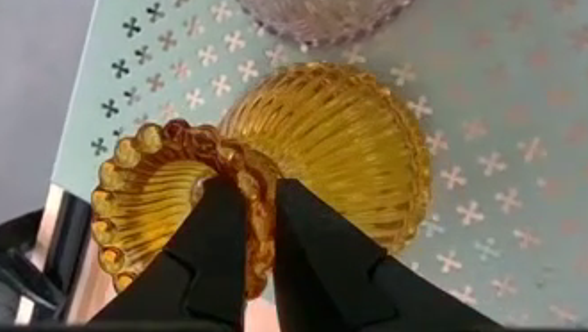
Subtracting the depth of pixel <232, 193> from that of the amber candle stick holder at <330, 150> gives six centimetres.
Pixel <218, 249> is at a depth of eight centimetres.
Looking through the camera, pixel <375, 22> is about eighteen centimetres away.
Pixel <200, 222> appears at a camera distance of eight centimetres.
